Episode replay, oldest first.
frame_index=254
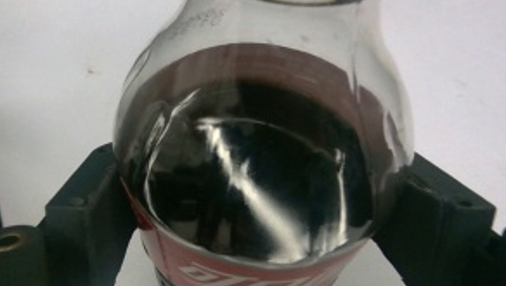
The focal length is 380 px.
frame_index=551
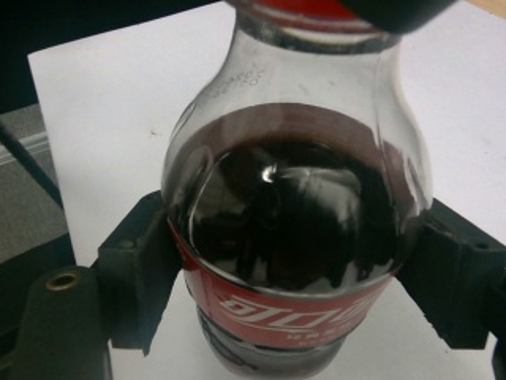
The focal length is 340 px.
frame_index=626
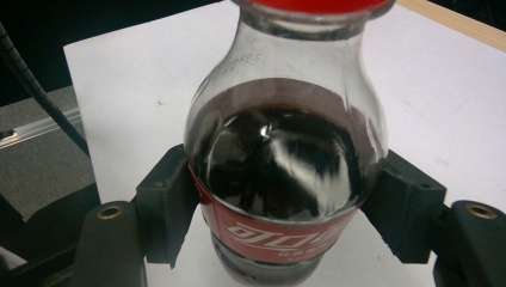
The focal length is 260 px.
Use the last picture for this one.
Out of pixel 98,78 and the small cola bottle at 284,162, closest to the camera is the small cola bottle at 284,162.
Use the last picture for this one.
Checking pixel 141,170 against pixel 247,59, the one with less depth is pixel 247,59.
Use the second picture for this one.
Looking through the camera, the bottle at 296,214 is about 68 mm away.
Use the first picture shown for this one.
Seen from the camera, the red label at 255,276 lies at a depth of 75 mm.
